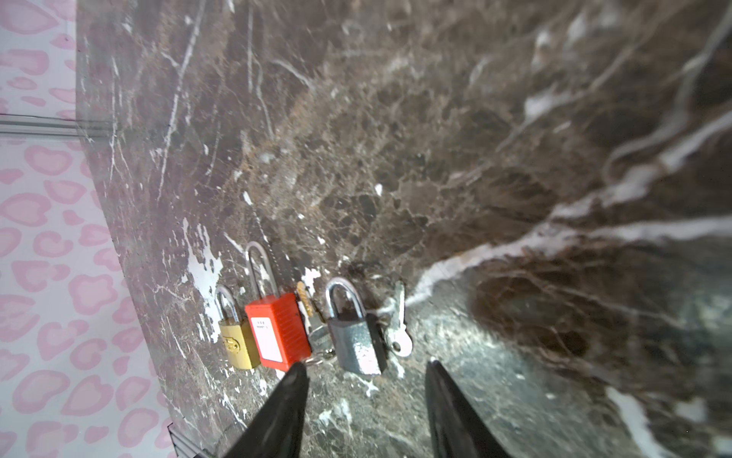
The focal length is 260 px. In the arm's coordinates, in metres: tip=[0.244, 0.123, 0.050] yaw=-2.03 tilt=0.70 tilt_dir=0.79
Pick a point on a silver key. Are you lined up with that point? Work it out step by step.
Silver key: at (399, 321)
Going straight down, the gripper lands at: (414, 321)
Gap right in the image ~ -0.009 m
Gap up in the image ~ -0.003 m
Image right, in the arm's axes = (cos(yaw), sin(yaw)) = (cos(-2.03), sin(-2.03)) = (-0.443, -0.896)
Image up, in the arm's axes = (-sin(yaw), cos(yaw)) = (0.896, -0.443)
Move = gap right * image right + gap up * image up = -0.009 * (-0.443, -0.896) + (-0.003) * (0.896, -0.443) = (0.001, 0.009) m
Goal = tip + move = (0.244, 0.123) + (0.001, 0.009) = (0.245, 0.132) m
Length of the move = sqrt(0.001**2 + 0.009**2) = 0.009 m
Lined up (within 0.02 m)? 0.009 < 0.02, so yes
